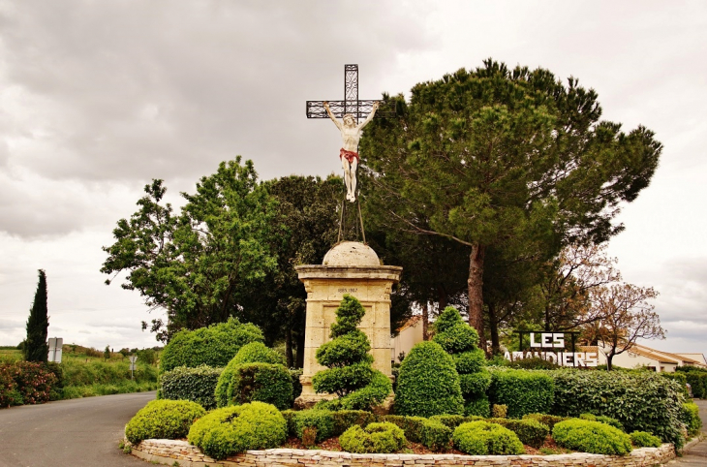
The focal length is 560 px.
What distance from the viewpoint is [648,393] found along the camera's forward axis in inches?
482

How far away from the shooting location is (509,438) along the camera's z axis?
962cm

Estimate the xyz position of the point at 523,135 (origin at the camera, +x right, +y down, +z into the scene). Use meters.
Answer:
(5.67, -3.28, 18.86)

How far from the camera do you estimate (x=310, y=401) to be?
500 inches

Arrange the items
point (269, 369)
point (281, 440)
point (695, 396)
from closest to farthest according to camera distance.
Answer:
point (281, 440) < point (269, 369) < point (695, 396)

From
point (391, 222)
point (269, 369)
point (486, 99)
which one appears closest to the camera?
point (269, 369)

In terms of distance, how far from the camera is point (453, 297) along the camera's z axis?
1224 inches

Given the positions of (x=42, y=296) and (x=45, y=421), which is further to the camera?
(x=42, y=296)

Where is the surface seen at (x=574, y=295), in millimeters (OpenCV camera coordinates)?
(12696, 3584, 32406)

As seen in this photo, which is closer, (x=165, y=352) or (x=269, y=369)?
(x=269, y=369)

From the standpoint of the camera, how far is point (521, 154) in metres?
19.3

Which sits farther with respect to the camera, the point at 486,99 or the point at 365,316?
the point at 486,99

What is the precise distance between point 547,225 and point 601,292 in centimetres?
1471

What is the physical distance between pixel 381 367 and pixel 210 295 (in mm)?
14323

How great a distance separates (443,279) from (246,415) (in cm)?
1898

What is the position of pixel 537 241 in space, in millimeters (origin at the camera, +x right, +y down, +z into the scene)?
(7031, 315, 21641)

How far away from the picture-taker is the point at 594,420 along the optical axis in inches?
454

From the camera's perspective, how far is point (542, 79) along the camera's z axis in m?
22.3

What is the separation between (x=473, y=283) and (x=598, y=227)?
7013mm

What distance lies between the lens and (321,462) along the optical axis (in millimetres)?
9016

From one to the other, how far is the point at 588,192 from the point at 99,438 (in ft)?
60.1

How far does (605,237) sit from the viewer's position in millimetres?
24797

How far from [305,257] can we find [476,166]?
403 inches
